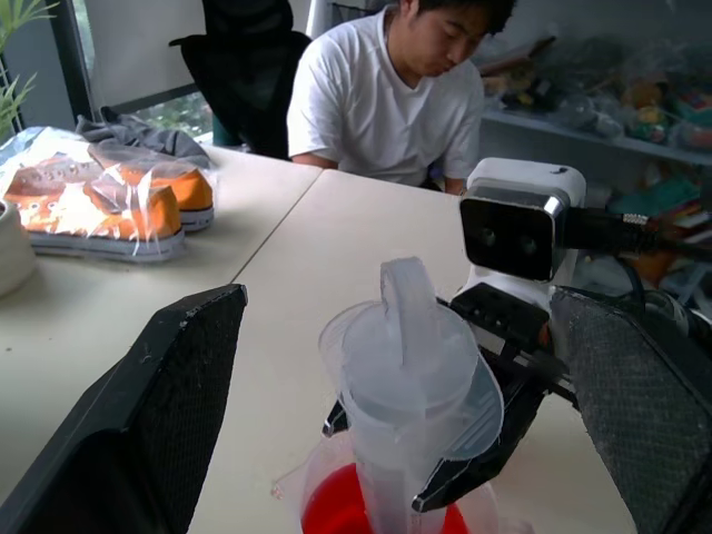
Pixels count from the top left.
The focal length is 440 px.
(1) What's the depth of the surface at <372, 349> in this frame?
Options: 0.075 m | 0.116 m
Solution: 0.116 m
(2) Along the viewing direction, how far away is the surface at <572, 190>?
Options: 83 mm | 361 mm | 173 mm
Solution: 173 mm
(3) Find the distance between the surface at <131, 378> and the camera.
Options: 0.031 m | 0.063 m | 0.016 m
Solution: 0.063 m
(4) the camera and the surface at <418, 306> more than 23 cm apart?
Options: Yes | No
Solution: No
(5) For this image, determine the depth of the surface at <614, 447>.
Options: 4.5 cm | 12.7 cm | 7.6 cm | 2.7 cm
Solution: 7.6 cm
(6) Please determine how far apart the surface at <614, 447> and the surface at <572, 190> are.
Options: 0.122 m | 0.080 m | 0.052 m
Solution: 0.122 m
